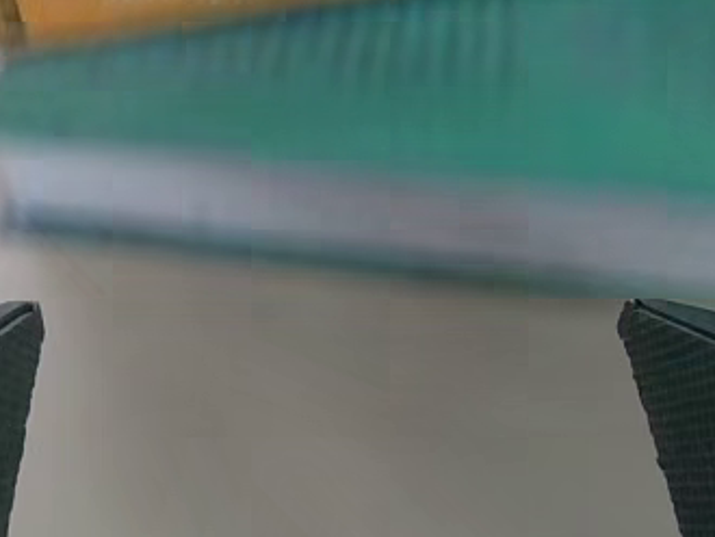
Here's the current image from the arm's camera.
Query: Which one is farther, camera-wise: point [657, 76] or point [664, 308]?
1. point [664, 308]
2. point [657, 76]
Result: 2
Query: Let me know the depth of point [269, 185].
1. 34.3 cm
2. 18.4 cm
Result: 2
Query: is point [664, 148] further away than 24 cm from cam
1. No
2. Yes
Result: 1
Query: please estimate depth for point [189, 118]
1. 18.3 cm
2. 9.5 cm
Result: 1
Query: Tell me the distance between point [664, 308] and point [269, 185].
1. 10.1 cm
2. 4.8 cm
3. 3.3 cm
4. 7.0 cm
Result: 1
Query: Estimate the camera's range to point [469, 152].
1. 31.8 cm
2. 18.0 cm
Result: 2
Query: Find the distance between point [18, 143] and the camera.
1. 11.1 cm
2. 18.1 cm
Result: 2
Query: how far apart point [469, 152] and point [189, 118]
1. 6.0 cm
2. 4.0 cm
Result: 1
